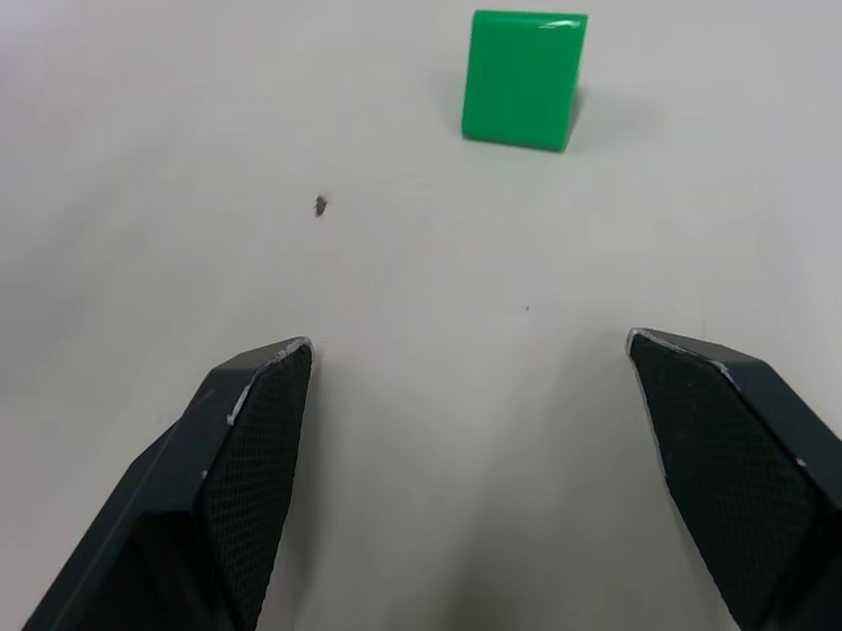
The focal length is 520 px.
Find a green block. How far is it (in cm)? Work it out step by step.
Pixel: (524, 58)
Endpoints: (469, 68), (575, 83)
Apparent size = √((575 - 469)² + (83 - 68)²) = 107 px
Real size ≈ 2.7 cm
Distance from the camera = focal length × real size / apparent size = 520 × 2.7 / 107 = 13.1 cm
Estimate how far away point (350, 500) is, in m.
0.091
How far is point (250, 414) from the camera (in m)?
0.069
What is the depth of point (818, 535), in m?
0.056
